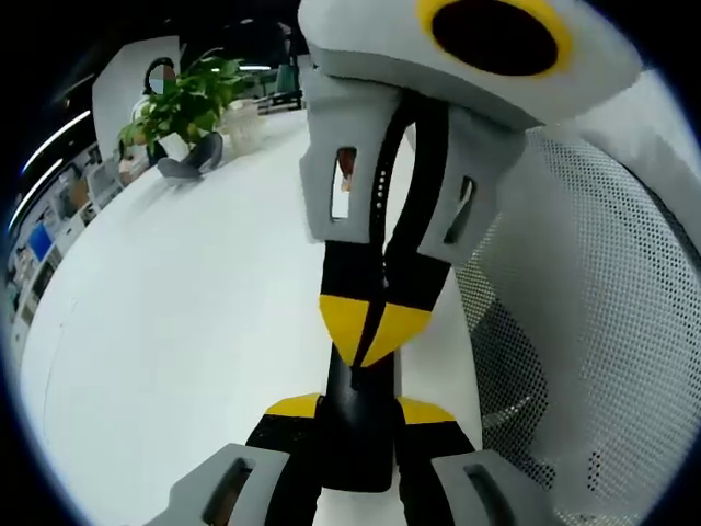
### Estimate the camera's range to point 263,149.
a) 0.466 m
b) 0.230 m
a

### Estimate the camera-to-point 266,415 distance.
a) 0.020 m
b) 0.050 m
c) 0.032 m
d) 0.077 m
d

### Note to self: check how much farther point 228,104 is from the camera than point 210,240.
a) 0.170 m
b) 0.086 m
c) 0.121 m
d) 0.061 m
c

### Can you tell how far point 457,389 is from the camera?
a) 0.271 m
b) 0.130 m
b

